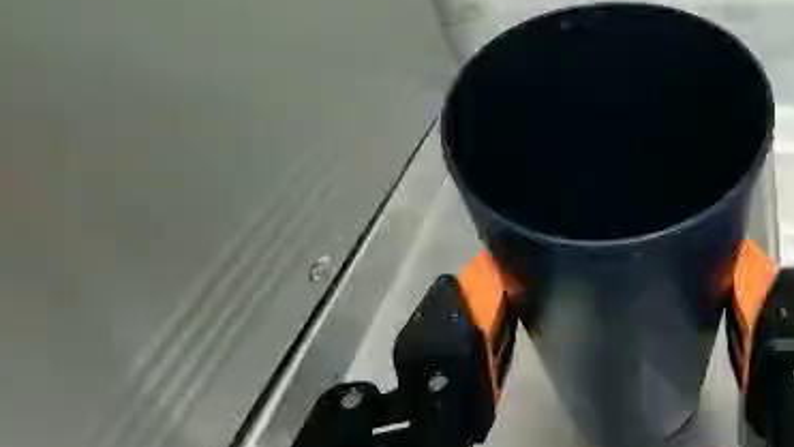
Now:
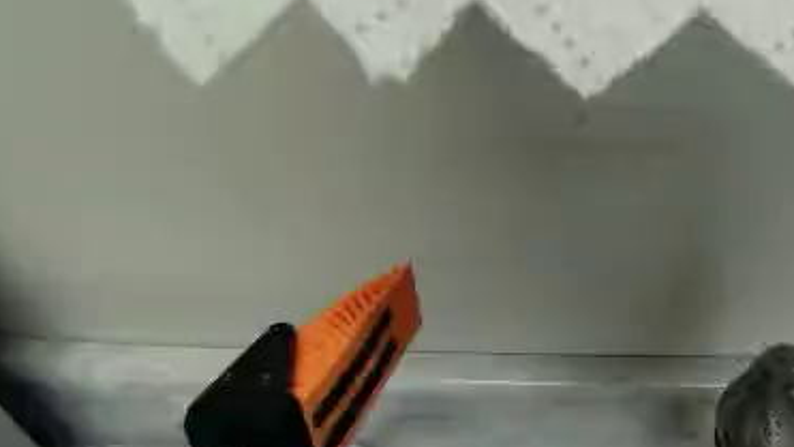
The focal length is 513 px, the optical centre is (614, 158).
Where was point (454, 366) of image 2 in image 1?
out of view
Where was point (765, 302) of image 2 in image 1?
out of view
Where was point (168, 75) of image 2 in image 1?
out of view
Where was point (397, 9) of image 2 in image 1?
out of view
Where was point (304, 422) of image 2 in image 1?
on the gripper
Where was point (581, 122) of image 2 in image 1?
out of view
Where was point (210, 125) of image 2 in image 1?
out of view
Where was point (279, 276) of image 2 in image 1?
out of view
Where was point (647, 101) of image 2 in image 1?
out of view
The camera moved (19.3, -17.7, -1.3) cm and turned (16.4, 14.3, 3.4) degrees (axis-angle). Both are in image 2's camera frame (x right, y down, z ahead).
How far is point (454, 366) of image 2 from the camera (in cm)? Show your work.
In image 1: out of view, so can't triangulate
Estimated depth ≈ 38.6 cm
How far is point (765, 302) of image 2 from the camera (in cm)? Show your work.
In image 1: out of view, so can't triangulate
Estimated depth ≈ 37.0 cm
